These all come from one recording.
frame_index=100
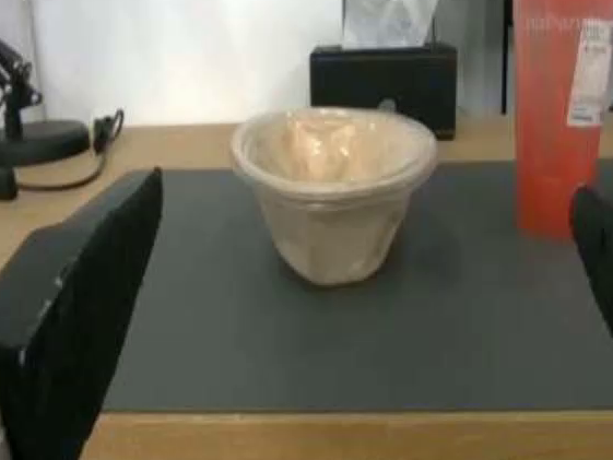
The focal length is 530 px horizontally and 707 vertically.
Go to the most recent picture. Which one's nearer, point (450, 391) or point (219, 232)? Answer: point (450, 391)
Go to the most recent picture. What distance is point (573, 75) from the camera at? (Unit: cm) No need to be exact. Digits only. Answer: 38
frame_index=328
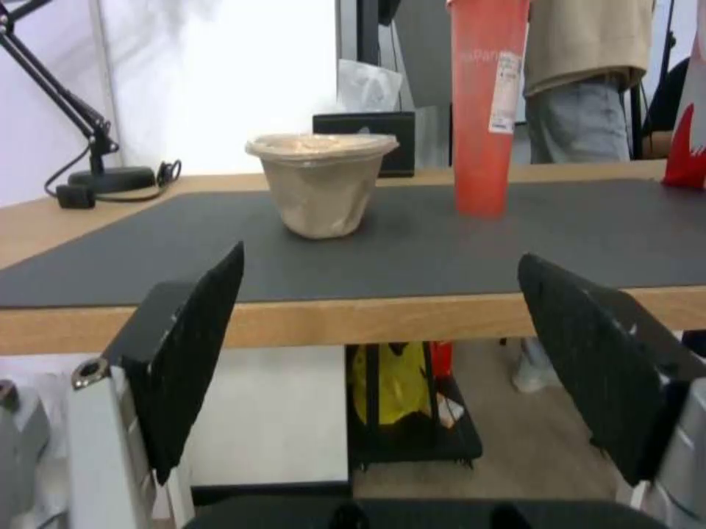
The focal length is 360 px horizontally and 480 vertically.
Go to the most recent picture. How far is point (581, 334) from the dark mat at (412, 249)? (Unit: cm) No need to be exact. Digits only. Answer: 23
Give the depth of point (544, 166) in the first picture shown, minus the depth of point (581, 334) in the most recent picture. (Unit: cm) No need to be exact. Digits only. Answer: 31
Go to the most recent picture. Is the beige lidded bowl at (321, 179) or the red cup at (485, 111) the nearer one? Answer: beige lidded bowl
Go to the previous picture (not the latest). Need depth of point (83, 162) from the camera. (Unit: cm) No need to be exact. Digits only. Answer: 72
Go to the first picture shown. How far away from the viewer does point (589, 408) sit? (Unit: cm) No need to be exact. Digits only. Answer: 27
